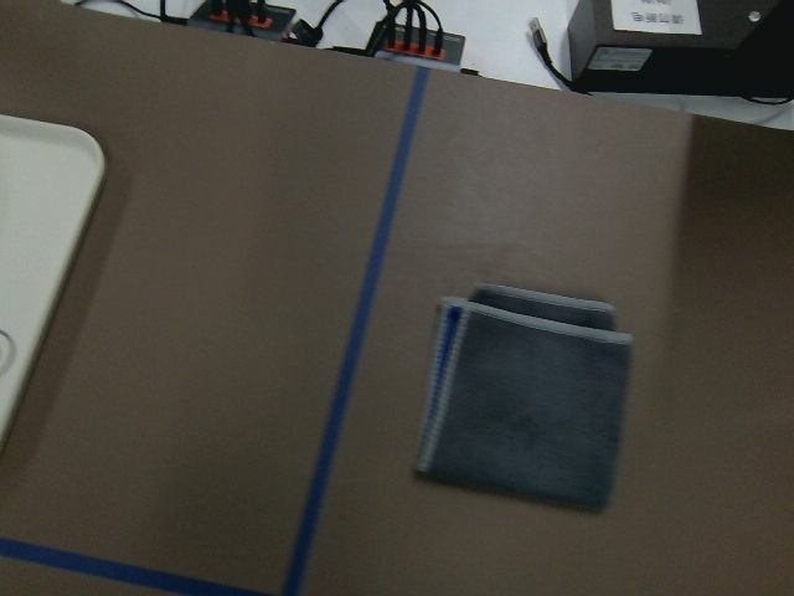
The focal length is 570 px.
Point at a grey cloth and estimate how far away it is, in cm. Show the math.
Location: (527, 390)
Edge pixels: (429, 385), (621, 422)
Size in pixels = sqrt((621 - 429)^2 + (422 - 385)^2) = 196 px
Actual size: about 12.6 cm
Depth = focal length * actual size / size in pixels = 570 * 12.6 / 196 = 36.6 cm
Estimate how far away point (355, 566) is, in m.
0.356
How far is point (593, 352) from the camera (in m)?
0.383
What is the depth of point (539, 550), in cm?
36.1
